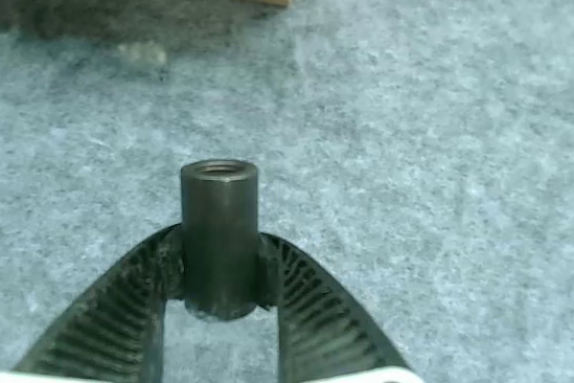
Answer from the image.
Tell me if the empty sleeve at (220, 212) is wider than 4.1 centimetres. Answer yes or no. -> No
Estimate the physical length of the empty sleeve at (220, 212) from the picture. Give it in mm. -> 37 millimetres.
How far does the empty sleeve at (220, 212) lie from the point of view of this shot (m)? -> Its depth is about 0.105 metres.
